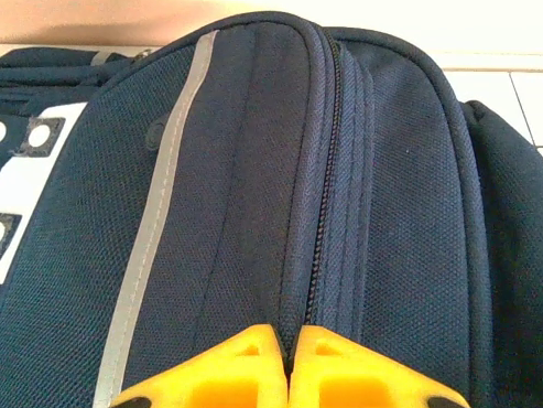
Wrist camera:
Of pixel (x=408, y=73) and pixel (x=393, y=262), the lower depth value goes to pixel (x=393, y=262).
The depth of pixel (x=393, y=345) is 112 millimeters.
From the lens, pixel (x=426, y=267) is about 120 millimeters away.
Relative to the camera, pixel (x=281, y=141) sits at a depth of 122 millimeters.
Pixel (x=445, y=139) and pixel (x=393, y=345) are 66 millimeters apart.
